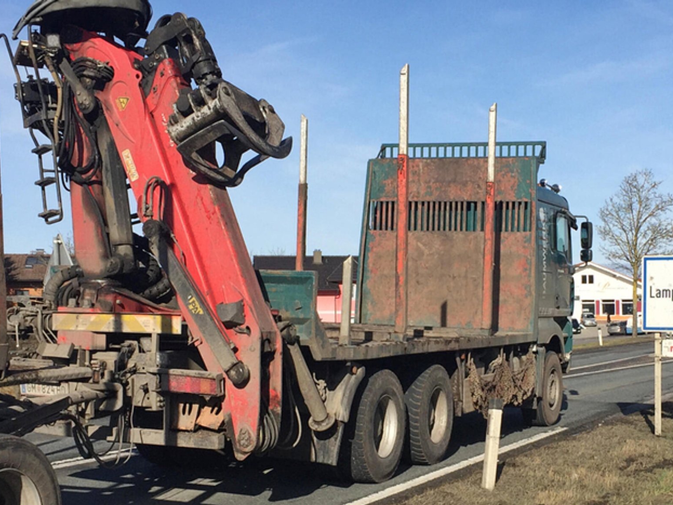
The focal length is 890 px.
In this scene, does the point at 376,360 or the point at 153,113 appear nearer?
the point at 153,113

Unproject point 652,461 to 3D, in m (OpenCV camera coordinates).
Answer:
(3.35, 2.22, 9.44)

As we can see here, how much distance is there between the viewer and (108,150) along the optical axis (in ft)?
24.1

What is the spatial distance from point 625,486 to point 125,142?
5.33m

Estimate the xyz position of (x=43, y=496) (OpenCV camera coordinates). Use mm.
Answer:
(-1651, 1375, 5032)

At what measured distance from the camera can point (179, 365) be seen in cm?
698

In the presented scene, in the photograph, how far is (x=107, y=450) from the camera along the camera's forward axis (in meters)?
7.63

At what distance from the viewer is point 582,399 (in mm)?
16540

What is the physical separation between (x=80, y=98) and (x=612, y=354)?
2809 centimetres

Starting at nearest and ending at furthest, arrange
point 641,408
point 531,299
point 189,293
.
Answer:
point 189,293 < point 531,299 < point 641,408

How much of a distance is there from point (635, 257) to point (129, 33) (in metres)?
41.2

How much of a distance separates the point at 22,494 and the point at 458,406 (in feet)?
20.3

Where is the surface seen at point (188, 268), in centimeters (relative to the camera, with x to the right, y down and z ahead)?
(-116, 13, 699)

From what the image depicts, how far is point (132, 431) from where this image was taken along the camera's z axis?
22.4ft

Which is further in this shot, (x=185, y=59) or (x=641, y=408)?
(x=641, y=408)

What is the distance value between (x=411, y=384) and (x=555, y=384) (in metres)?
4.66

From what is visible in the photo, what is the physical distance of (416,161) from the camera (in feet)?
41.0

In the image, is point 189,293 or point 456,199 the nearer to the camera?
point 189,293

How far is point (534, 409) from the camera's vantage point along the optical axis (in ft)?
41.0

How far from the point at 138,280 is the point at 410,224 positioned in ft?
18.1

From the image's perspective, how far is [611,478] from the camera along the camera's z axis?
8.32 m

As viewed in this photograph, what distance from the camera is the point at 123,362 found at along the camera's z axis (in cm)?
659

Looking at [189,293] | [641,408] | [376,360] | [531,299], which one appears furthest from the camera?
[641,408]
